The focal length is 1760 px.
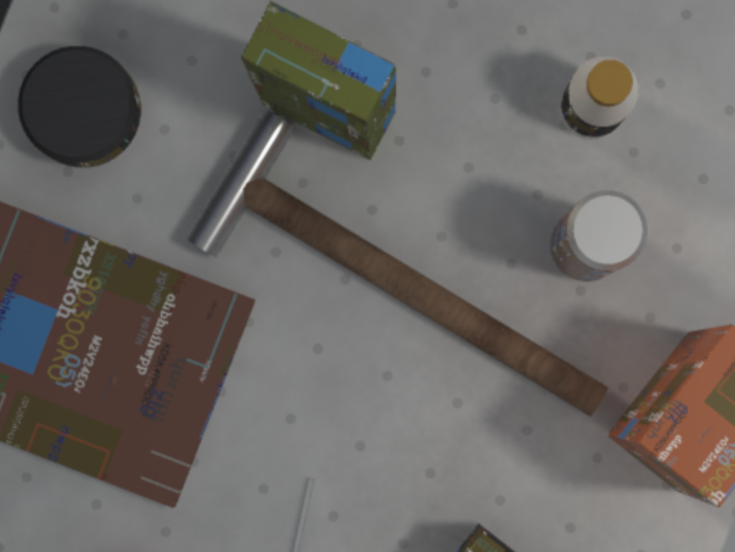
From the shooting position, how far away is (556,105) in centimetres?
129.0

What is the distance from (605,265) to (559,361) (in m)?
0.130

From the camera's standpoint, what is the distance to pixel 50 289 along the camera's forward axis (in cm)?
127.6

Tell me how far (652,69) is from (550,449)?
0.946 ft

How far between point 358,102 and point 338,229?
0.183 metres

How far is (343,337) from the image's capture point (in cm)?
128.2

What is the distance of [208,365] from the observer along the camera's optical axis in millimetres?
1270

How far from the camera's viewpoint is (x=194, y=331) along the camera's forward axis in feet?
4.174

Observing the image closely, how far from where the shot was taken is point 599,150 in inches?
50.69

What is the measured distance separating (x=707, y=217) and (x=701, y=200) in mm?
13

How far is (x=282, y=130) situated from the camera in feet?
4.158

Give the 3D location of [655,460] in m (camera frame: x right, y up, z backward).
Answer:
(0.188, -0.120, -1.143)

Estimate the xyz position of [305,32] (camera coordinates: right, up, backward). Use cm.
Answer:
(-3.9, 15.2, -110.2)

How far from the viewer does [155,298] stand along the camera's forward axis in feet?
4.180
